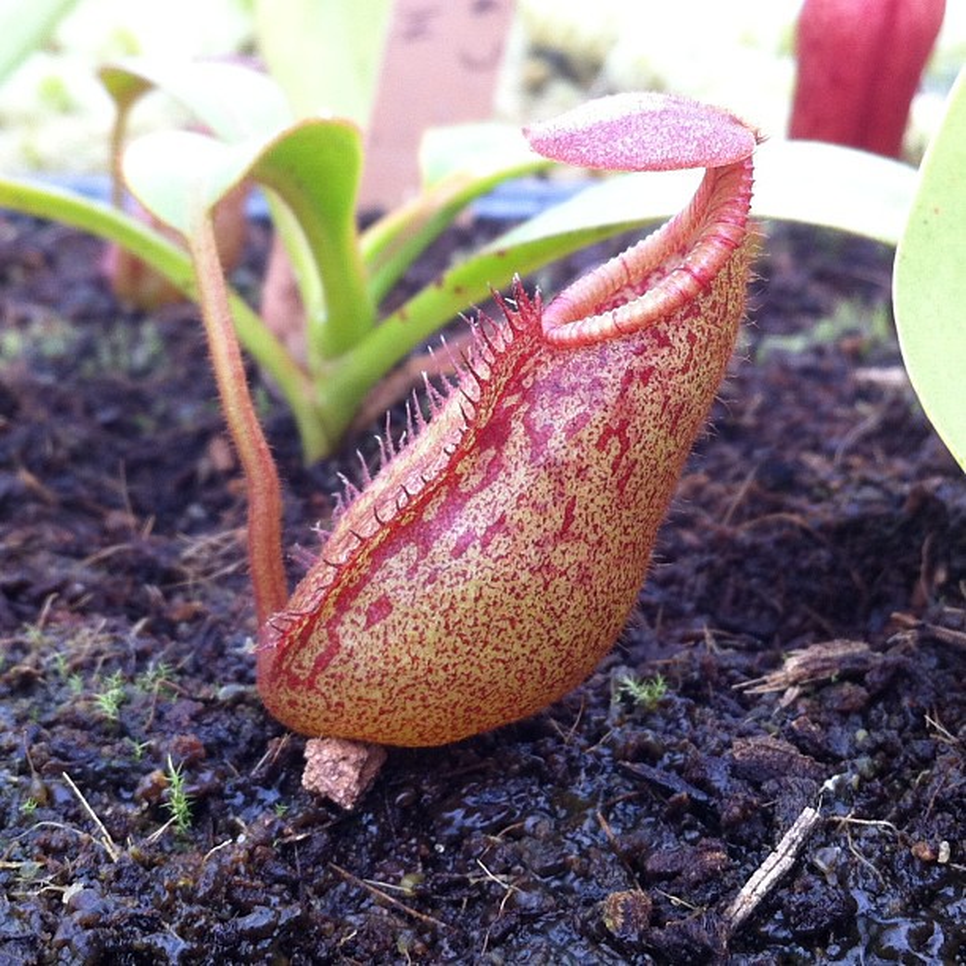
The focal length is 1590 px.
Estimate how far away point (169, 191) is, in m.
0.162
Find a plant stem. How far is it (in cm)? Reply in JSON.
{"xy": [242, 430], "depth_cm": 15.2}
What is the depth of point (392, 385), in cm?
21.1
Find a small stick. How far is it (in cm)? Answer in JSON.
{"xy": [771, 868], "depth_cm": 14.1}
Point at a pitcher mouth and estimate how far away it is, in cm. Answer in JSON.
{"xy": [657, 267], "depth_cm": 14.5}
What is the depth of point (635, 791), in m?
0.150
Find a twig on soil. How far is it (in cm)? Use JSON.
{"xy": [813, 668], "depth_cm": 16.1}
